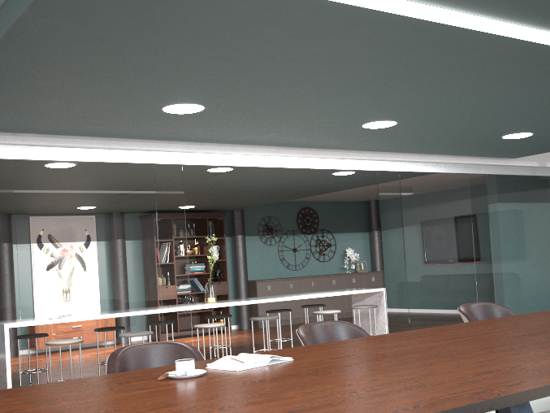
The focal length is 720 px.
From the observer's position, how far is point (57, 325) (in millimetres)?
4857

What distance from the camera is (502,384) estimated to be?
76.7 inches

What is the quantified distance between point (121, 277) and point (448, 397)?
3.68 metres

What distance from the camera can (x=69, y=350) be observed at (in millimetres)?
4882

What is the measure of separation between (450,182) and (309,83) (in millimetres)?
3711

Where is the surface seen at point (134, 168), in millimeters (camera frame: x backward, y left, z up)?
(-5304, 1031, 275)

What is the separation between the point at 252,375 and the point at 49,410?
2.26 feet

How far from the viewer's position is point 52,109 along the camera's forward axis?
13.6 ft

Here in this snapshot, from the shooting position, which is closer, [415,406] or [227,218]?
[415,406]

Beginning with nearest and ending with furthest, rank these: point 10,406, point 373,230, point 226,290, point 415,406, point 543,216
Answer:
point 415,406, point 10,406, point 543,216, point 226,290, point 373,230

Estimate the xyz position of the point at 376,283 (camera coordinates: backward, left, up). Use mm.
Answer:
(-13854, -1960, -1484)

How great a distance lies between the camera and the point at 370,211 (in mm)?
14288

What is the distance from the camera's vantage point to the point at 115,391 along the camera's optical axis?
87.6 inches

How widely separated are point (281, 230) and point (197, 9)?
34.6 feet

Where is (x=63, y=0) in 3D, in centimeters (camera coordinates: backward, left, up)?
(-254, 73, 71)

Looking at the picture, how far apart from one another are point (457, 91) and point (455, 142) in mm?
2041

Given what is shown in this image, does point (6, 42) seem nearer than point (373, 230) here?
Yes

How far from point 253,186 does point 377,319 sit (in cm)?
227

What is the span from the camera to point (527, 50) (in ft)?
11.7

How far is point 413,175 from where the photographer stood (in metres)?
6.96

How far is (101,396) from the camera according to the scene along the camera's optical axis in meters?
2.15

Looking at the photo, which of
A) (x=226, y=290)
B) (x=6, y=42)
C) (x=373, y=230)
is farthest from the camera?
(x=373, y=230)
